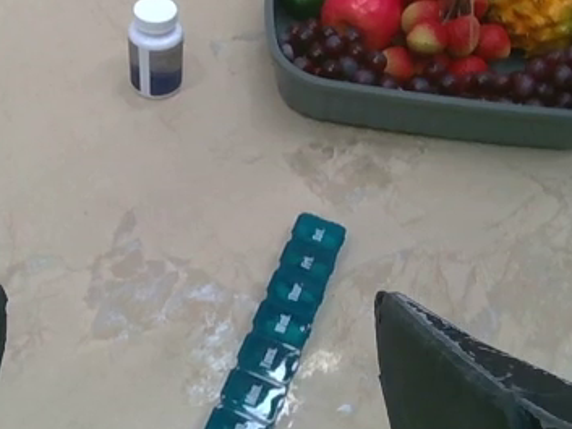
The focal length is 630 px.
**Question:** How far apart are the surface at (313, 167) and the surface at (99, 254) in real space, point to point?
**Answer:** 0.206 m.

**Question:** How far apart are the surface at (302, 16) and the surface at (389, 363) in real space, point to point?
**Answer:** 0.588 m.

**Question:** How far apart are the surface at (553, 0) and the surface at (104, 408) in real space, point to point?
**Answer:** 0.560 m.

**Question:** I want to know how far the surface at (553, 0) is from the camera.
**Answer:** 0.640 m.

